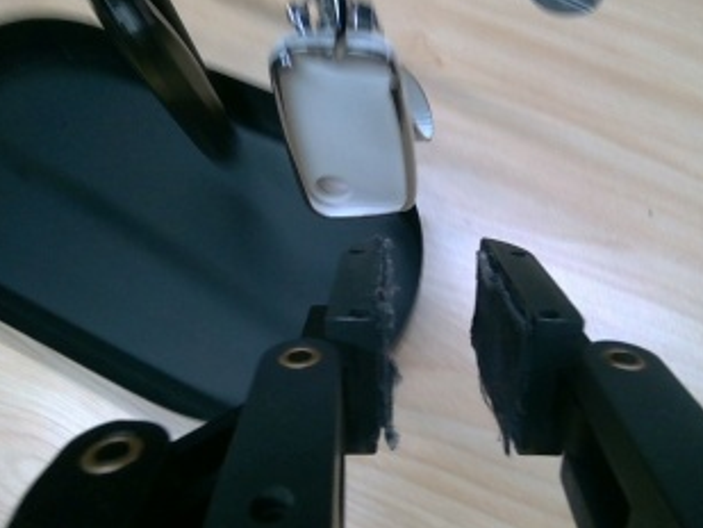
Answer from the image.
### Depth-wise, how much farther is the white fob located at <351, 137> than the spot at <533, 347>? In centimetres, please.
About 7 cm further away.

### Is the spot at <337, 244> more than 50 cm from where the picture was taken? Answer yes or no.
no

### Please compare the spot at <681, 415> and the spot at <142, 133> and say which is nearer to the camera.
The spot at <681, 415> is in front.

### What's the distance to the spot at <590, 121> from the camera position? In centimetres, please.
Depth: 27 cm.

### How far from the camera would you say the spot at <604, 137> is? In centimetres, please.
Depth: 26 cm.

